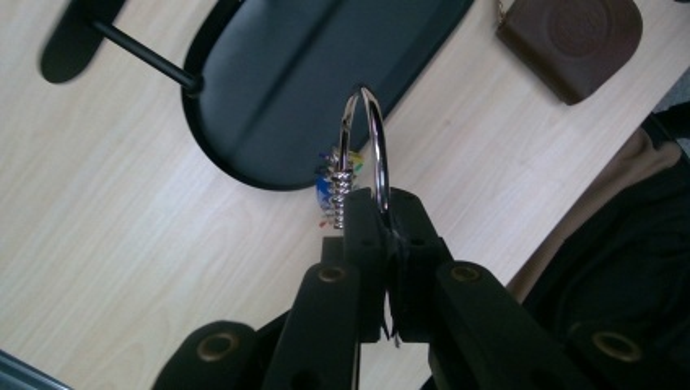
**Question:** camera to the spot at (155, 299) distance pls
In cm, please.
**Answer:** 32.1cm

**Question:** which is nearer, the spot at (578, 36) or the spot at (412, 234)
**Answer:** the spot at (412, 234)

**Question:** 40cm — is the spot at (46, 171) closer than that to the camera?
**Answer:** yes

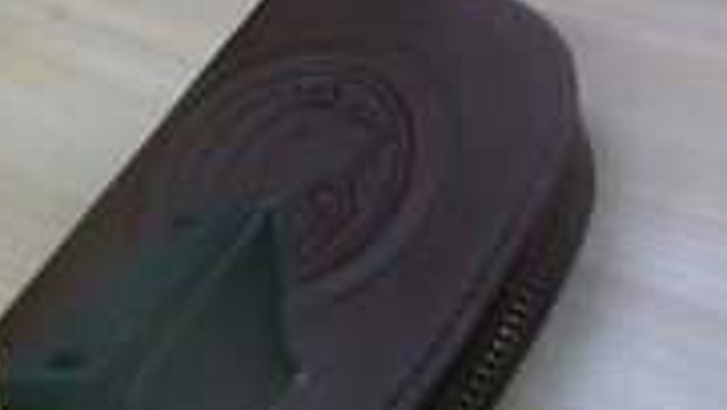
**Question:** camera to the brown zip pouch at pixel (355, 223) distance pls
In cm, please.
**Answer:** 15.3cm

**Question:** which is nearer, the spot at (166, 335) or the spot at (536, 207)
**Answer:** the spot at (166, 335)

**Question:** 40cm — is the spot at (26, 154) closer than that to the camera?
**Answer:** yes

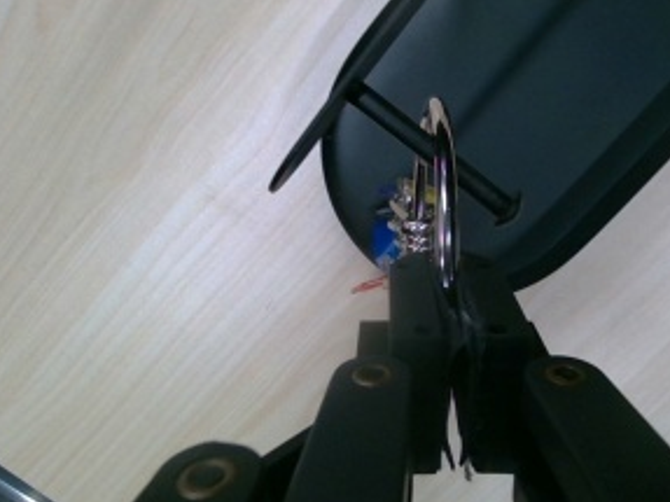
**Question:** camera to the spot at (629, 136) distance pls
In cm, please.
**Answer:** 26.2cm

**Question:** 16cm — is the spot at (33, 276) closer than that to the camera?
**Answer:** no

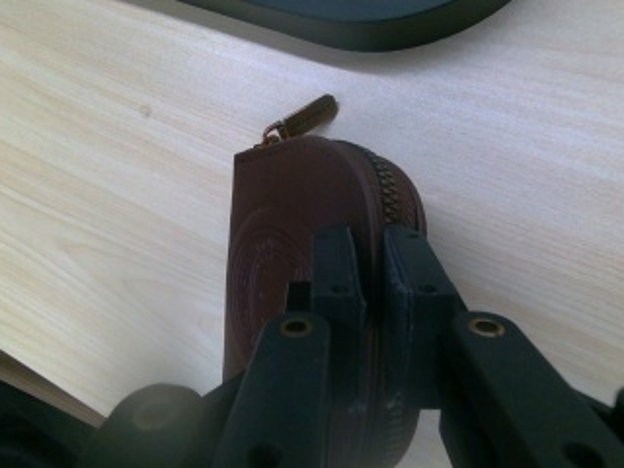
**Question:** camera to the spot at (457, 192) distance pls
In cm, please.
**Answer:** 15.8cm

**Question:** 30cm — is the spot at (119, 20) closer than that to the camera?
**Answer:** yes

